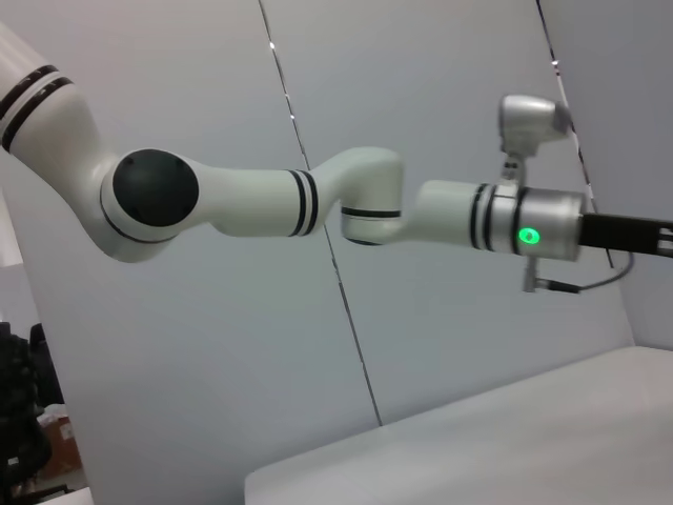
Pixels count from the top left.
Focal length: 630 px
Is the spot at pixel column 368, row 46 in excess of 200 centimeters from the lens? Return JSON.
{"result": false}
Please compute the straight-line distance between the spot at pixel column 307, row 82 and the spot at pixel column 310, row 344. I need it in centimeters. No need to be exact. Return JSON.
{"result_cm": 37}
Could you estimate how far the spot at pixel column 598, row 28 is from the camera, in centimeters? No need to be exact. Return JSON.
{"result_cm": 83}
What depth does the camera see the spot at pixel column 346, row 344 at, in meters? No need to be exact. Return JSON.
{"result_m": 0.90}
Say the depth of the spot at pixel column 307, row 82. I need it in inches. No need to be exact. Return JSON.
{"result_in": 35}
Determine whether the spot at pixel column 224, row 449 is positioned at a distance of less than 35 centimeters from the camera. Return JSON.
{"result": false}
